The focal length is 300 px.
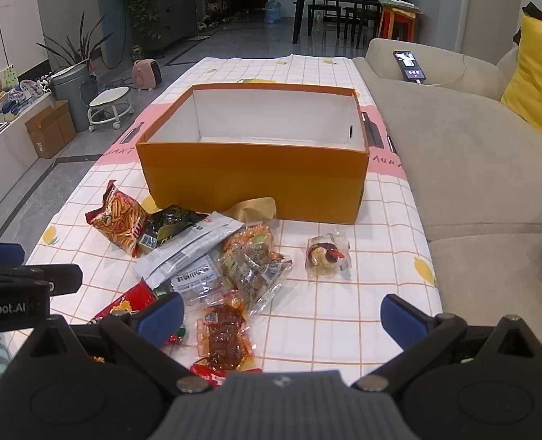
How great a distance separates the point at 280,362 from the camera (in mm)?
279

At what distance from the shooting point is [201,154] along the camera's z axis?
13.94 inches

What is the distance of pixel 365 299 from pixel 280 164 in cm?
18.0

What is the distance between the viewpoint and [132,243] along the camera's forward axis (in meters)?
0.37

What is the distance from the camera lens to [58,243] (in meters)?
0.40

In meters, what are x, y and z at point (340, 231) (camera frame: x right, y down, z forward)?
(0.090, 0.015, 0.393)

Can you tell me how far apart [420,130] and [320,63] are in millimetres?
514

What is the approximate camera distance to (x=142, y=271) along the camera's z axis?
1.083 ft

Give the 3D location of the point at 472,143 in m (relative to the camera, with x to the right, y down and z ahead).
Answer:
(0.445, -0.174, 0.561)

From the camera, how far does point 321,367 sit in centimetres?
27.2

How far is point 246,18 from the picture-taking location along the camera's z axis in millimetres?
4273

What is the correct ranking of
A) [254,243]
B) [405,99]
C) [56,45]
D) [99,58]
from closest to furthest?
1. [254,243]
2. [405,99]
3. [56,45]
4. [99,58]

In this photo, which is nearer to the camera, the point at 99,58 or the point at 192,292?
the point at 192,292

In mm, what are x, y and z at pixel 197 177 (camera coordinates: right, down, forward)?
(-92, -54, 379)

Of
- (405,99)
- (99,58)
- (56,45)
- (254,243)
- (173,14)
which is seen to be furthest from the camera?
(173,14)

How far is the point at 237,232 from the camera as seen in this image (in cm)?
37.3

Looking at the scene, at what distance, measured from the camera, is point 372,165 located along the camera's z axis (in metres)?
0.50

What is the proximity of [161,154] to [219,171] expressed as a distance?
0.260ft

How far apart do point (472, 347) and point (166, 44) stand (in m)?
3.44

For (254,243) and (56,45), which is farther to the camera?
(56,45)

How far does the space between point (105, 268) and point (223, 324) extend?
7.51 inches

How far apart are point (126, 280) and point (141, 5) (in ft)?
9.91

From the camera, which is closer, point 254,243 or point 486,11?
point 254,243
